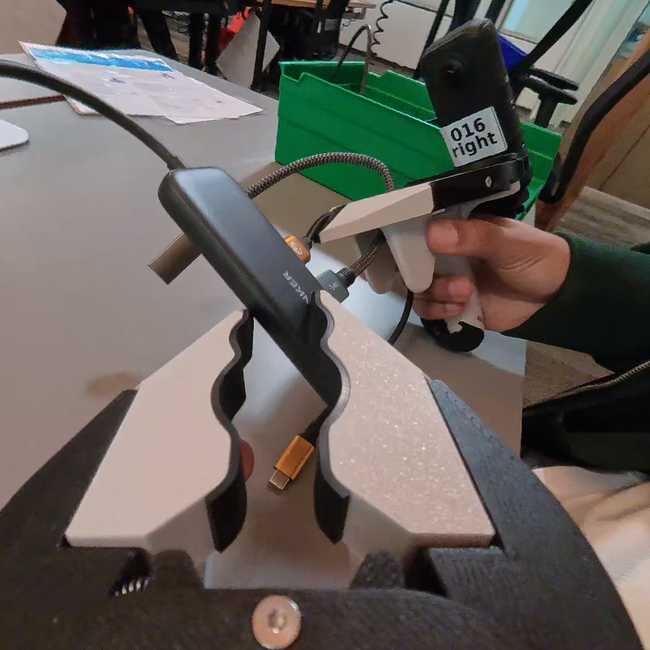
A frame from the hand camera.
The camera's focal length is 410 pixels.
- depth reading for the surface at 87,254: 11in
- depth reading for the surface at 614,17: 172in
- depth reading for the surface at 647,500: 11in
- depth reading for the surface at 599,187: 157in
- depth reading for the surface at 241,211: 6in
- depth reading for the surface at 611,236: 125in
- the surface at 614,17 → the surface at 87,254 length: 225in
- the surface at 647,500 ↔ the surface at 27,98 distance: 28in
